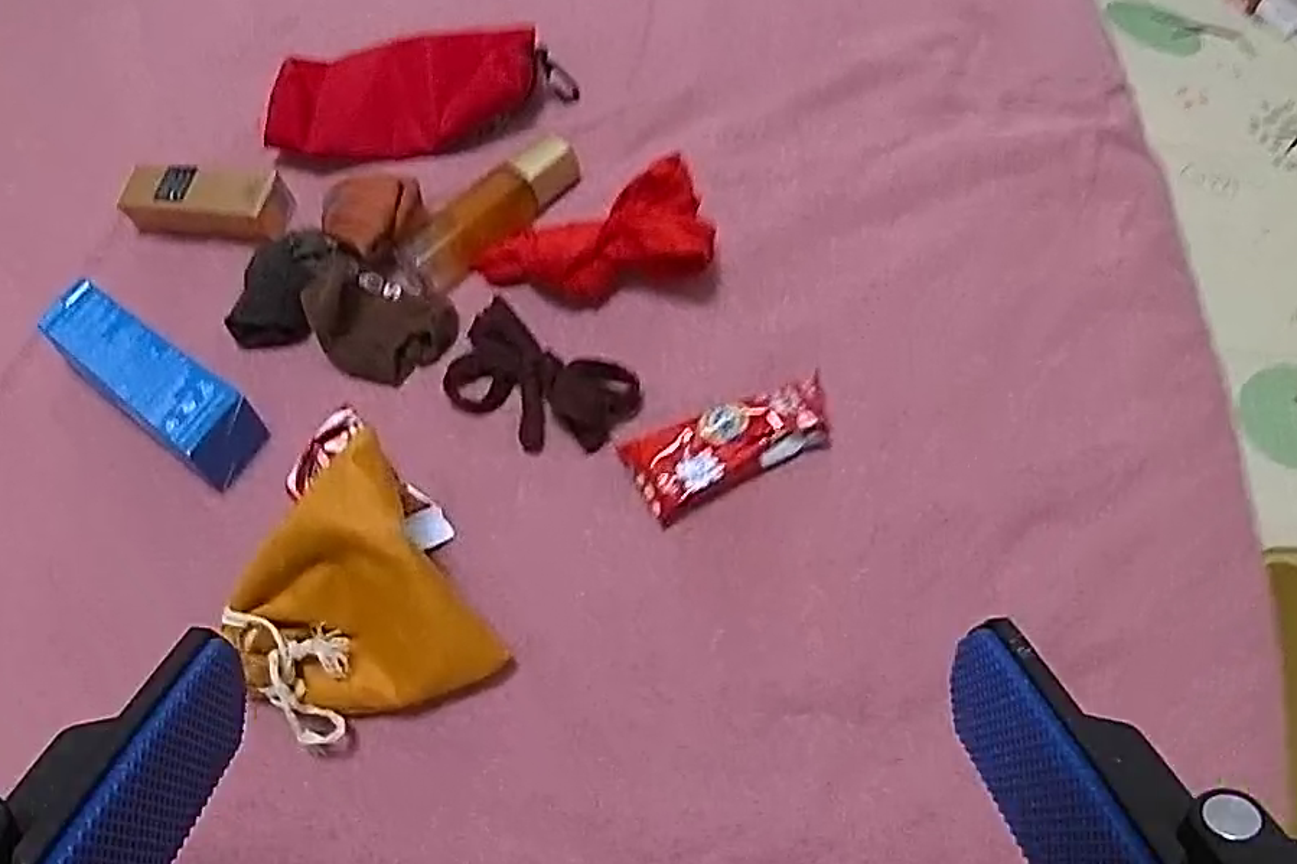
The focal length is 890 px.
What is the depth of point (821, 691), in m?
0.38
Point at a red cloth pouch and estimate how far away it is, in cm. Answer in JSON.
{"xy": [423, 94], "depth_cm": 54.3}
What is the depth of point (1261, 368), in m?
0.95
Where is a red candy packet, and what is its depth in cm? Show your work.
Location: (711, 452)
Opposite edges: (637, 485), (827, 415)
Size in pixels = sqrt((827 - 637)**2 + (485 - 415)**2) = 202 px
True size ~ 9.8 cm
Distance from the camera = focal length * true size / size in pixels = 890 * 9.8 / 202 = 43.2 cm
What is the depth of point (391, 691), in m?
0.38
